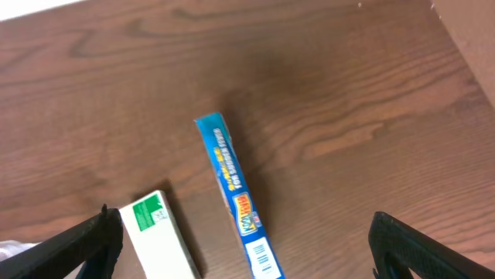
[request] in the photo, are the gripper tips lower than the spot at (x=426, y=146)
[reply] yes
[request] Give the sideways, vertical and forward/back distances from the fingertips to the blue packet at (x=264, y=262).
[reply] right 1.5 centimetres, down 11.0 centimetres, forward 7.6 centimetres
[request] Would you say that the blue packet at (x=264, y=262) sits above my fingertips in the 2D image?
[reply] no
